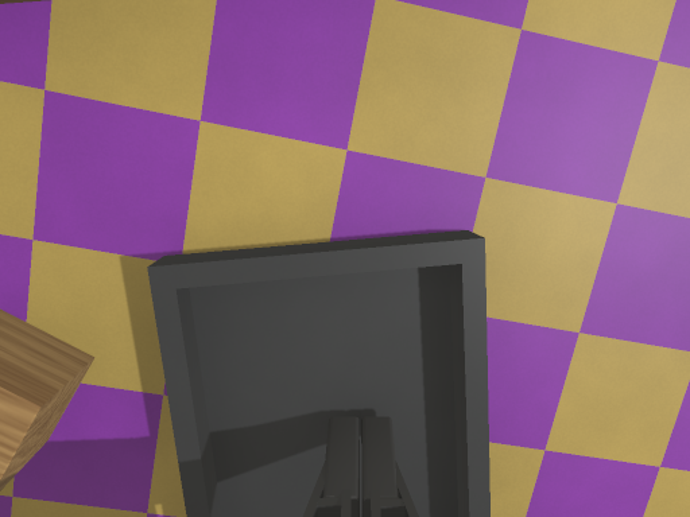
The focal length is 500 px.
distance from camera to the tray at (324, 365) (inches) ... 6.5
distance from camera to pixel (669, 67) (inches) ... 6.1
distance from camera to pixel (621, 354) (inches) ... 6.8
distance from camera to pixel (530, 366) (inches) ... 6.8
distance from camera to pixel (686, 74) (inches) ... 6.1
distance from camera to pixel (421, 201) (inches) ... 6.2
